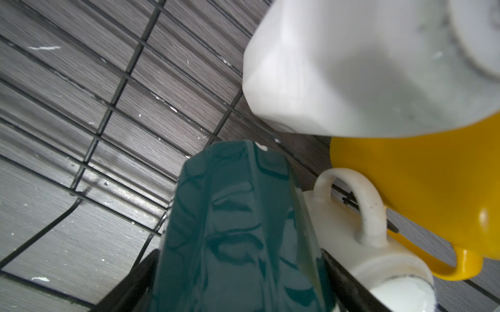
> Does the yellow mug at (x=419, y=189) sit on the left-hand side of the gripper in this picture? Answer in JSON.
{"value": false}
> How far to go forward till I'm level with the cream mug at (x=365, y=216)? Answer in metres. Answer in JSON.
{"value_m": 0.013}
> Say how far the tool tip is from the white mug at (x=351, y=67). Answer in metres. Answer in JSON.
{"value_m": 0.093}
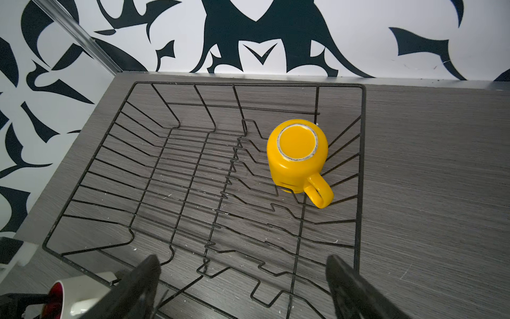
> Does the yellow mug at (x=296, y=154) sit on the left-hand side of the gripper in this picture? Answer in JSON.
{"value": false}
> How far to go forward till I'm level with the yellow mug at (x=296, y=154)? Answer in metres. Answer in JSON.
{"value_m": 0.143}
